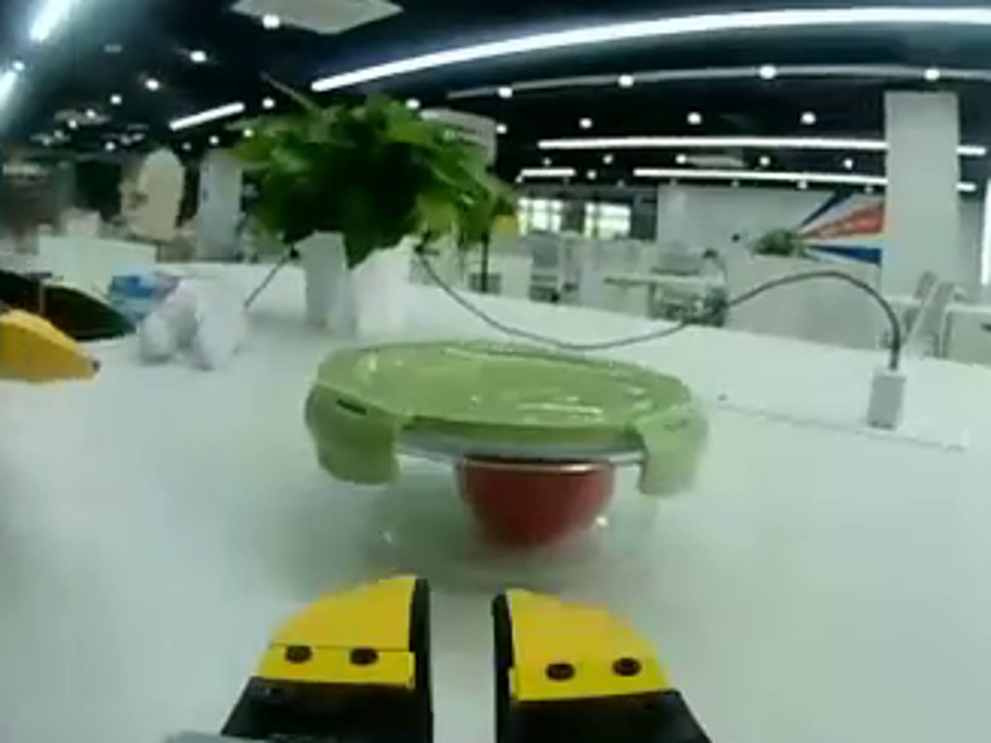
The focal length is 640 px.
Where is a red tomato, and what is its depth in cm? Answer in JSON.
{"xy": [534, 498], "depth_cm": 26.1}
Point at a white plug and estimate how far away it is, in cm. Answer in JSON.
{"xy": [883, 392], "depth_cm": 48.0}
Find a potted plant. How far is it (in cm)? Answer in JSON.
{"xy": [368, 189], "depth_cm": 74.5}
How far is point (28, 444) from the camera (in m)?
0.30
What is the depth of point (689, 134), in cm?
512.3
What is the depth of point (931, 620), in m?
0.19
